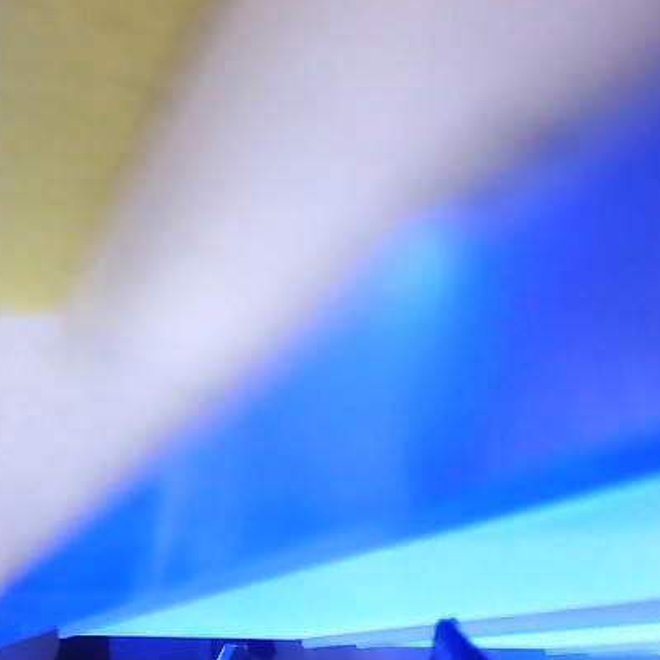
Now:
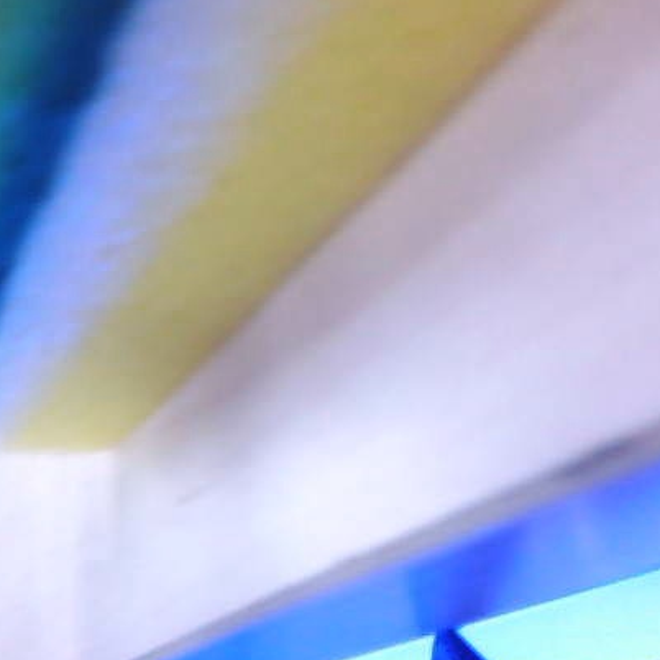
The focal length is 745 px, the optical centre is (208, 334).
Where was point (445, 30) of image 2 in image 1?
out of view
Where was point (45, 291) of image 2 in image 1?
out of view
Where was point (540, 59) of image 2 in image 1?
out of view
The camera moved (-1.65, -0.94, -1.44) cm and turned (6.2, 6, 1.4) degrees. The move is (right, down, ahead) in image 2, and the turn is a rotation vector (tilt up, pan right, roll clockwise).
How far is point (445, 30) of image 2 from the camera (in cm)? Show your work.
Match in image 1: out of view, so can't triangulate
Estimated depth: about 4.8 cm
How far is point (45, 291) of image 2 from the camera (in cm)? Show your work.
Match in image 1: out of view, so can't triangulate
Estimated depth: about 7.0 cm
